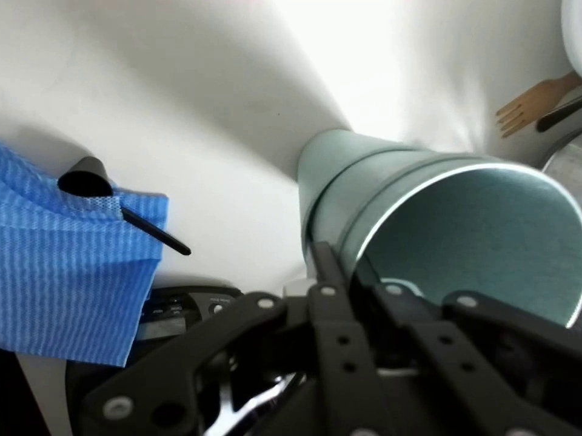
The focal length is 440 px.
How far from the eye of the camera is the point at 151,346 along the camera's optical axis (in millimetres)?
319

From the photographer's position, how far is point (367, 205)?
0.17m

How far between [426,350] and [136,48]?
0.26m

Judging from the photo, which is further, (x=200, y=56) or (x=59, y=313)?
(x=59, y=313)

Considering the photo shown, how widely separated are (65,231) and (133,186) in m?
0.06

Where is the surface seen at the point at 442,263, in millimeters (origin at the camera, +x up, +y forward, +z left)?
(-23, 234, -77)

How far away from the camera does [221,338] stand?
4.08 inches

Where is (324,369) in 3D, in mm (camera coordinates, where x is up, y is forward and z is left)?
(-30, 89, -6)

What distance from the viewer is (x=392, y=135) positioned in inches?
13.77

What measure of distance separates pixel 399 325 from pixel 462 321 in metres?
0.02

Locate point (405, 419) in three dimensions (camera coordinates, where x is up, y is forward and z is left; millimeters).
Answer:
(-38, 85, -21)

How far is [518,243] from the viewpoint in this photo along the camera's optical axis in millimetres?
196

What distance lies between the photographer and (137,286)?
1.074ft

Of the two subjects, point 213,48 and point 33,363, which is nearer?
point 213,48

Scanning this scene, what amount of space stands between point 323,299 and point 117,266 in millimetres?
255

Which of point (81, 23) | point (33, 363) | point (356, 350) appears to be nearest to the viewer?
point (356, 350)

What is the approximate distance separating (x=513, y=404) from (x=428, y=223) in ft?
0.57

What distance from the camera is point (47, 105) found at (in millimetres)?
281

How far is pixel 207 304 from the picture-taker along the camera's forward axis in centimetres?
34.5

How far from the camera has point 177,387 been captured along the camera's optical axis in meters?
0.09

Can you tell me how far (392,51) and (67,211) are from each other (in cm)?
25.1

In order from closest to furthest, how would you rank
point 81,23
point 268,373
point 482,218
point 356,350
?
point 356,350 → point 268,373 → point 482,218 → point 81,23
